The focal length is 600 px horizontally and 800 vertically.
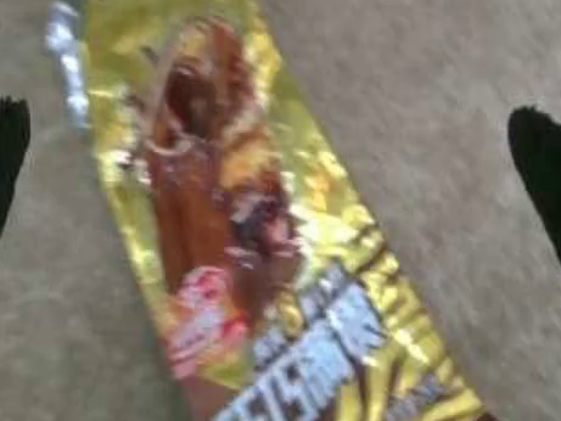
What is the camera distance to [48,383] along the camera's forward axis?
17.2 cm

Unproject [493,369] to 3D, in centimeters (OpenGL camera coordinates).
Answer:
(6.7, -3.7, -20.0)

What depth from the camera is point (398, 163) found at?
0.23 meters

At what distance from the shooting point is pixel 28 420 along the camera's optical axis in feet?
0.55

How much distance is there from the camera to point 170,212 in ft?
0.64

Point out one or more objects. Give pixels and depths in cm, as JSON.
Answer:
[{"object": "wrapper", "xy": [236, 196], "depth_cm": 20.0}]

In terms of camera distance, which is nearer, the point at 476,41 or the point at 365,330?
the point at 365,330

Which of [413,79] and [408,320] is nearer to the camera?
[408,320]

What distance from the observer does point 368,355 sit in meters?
0.18

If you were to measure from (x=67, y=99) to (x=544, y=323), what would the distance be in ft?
0.58

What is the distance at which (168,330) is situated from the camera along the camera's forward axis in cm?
17.8

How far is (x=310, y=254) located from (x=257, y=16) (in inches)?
3.02

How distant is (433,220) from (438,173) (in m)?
0.02

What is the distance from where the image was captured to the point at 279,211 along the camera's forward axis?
0.655ft

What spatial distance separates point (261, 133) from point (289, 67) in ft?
0.12

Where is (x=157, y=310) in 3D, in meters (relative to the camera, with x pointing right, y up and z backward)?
(-0.038, -0.023, -0.181)

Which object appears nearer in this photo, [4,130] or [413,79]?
[4,130]

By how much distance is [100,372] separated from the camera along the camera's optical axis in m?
0.18
